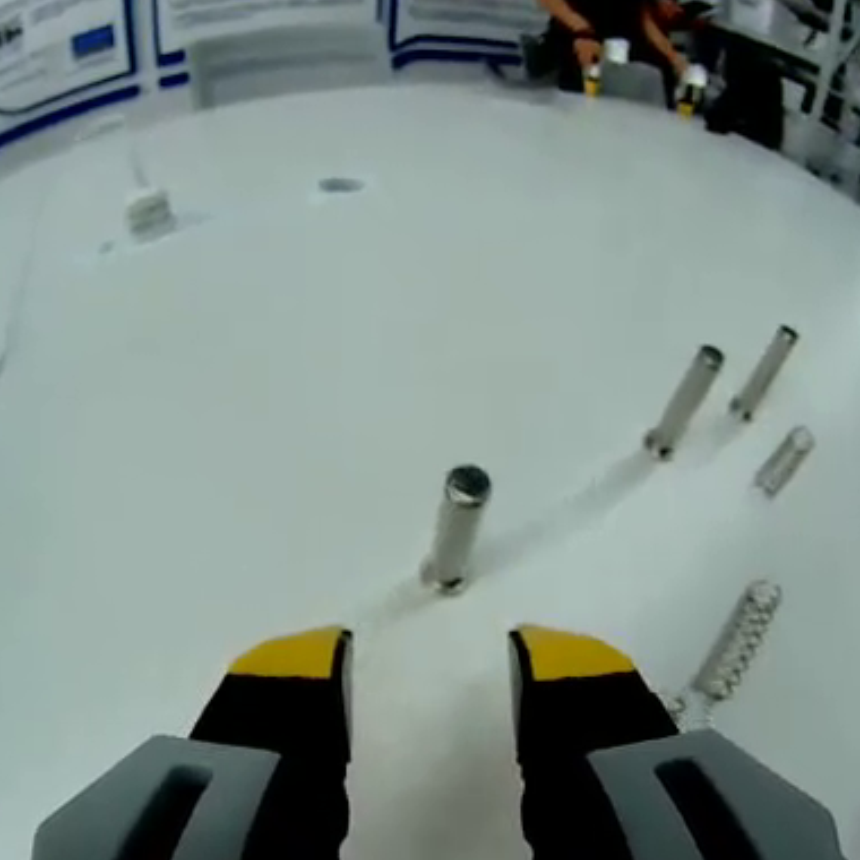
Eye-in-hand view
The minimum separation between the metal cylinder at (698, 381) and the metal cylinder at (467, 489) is 11 cm.
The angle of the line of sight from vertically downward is 41 deg.
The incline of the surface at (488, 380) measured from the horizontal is 0 deg.
